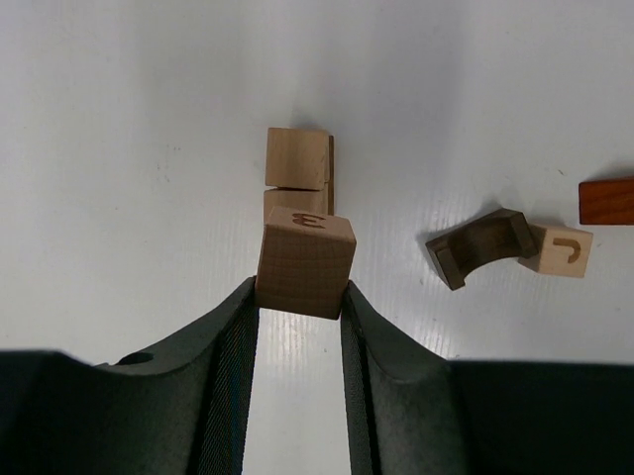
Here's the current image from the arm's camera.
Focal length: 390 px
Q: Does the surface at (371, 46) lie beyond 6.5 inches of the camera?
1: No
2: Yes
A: 2
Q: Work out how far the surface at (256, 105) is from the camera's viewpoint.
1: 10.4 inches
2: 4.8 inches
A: 1
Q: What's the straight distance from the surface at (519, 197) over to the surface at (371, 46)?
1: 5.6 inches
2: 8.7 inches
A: 1
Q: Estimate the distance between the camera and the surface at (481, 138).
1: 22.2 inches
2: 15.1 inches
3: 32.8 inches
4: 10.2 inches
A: 4
